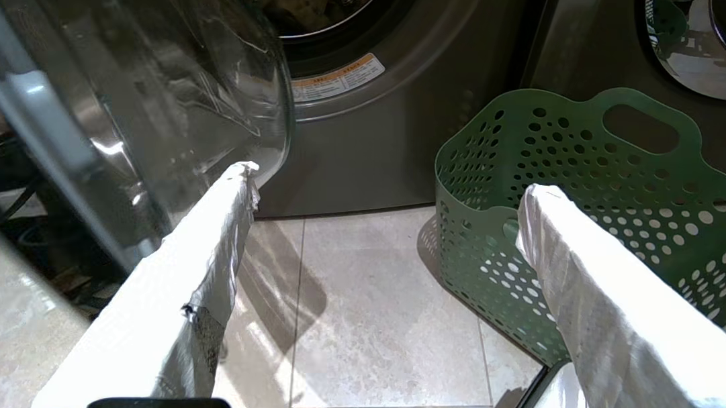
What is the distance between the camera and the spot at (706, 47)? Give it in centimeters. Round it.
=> about 60cm
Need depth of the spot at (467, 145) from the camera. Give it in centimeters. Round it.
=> about 69cm
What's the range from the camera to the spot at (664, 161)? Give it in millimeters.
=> about 622mm
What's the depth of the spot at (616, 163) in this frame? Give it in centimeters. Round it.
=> about 68cm
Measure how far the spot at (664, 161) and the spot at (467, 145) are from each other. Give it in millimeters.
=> about 268mm
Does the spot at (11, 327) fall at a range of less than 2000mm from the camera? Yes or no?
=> yes
